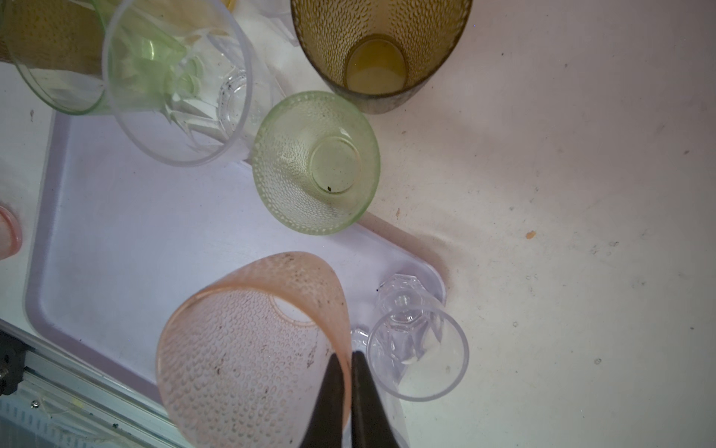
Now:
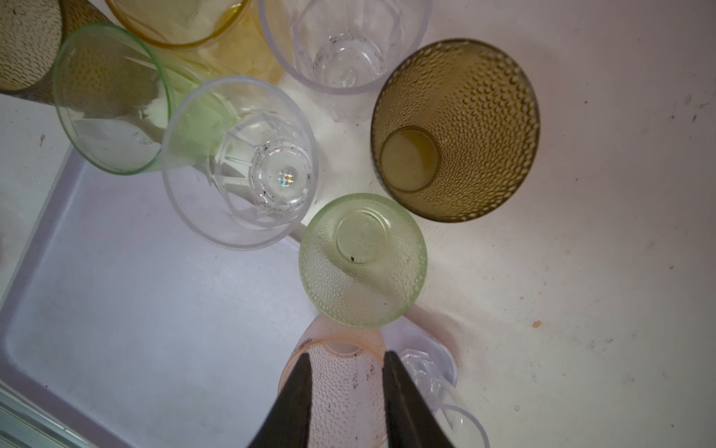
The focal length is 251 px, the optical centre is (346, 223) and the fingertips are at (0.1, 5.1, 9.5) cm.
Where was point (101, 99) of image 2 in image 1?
[60, 52]
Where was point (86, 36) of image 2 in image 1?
out of view
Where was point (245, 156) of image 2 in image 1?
[210, 97]
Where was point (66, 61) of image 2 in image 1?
[9, 7]
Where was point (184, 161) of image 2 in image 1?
[139, 99]
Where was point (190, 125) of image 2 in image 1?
[130, 53]
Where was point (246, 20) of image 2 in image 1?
out of view
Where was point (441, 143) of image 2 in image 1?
[405, 47]
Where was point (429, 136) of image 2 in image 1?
[393, 43]
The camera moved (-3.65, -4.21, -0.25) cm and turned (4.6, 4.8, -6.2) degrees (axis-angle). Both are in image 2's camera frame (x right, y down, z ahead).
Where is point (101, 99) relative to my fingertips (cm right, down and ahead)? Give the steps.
Same point in image 1: (60, 52)
Lens distortion: small
Without the rotation = (60, 52) rotated by (-4.6, -4.8, 6.2) degrees = (47, 33)
Parallax in y = 33 − 99 = -66 px
Pixels from centre = 33 − 223 = -190 px
Depth = (focal length × move down − pixels from centre × move ahead) ÷ parallax = (251 × (-4.21) − (-190) × (-0.25)) ÷ (-66) = (-1056.71 − 47.5) ÷ (-66) = -1104.21 ÷ (-66) = 16.7 cm
Right of the camera ≈ -16.3 cm
Down from the camera ≈ -7.8 cm
From the fingertips = (right, down, depth) − fingertips = (-16.3, -7.8, 16.7) − (0.1, 5.1, 9.5) = (-16.4, -12.9, 7.2) cm
Between the fingers? no
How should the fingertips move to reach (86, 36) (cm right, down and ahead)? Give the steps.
Same point in image 1: out of view, so can't triangulate
Depth by eye ≈ 14.2 cm
Right of the camera ≈ -14.8 cm
Down from the camera ≈ -9.9 cm
From the fingertips = (right, down, depth) − fingertips = (-14.8, -9.9, 14.2) − (0.1, 5.1, 9.5) = (-14.9, -15.0, 4.7) cm
Between the fingers? no
